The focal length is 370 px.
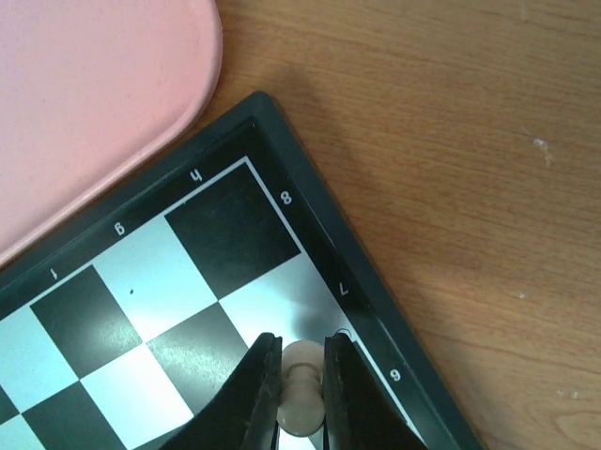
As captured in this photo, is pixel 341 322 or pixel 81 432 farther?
pixel 81 432

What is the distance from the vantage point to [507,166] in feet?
0.36

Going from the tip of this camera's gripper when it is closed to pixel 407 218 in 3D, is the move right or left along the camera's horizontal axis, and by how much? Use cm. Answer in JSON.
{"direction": "right", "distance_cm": 3.3}

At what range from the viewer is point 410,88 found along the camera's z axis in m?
0.11

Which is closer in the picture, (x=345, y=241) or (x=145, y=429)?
(x=345, y=241)

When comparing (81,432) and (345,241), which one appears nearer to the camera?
(345,241)

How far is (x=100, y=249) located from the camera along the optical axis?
4.70 inches

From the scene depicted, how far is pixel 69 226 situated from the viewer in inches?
4.74

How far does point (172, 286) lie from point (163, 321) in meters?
0.01

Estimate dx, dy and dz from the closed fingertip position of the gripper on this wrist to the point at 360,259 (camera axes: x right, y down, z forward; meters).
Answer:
(0.016, -0.024, 0.013)

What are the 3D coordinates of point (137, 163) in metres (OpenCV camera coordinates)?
(-0.051, -0.019, 0.115)

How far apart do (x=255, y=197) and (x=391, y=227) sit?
0.148ft

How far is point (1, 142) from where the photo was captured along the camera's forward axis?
5.27 inches

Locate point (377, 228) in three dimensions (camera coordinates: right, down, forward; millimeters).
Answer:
(25, 1, 121)

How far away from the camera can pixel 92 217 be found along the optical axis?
118mm

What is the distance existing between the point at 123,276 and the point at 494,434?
0.452 ft

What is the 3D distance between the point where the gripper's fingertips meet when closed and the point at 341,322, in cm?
2.0

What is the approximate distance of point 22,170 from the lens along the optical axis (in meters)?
0.14

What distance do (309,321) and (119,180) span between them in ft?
0.25

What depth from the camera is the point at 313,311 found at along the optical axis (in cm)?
11.2

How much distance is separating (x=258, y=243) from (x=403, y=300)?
0.05 meters

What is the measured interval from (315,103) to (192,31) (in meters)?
0.05

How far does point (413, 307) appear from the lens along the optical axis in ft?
0.41

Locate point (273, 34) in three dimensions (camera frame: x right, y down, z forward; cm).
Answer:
(-0.9, -6.0, 11.5)

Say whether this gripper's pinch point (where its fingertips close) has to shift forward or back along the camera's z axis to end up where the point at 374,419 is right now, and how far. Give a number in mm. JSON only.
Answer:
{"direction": "back", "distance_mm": 40}
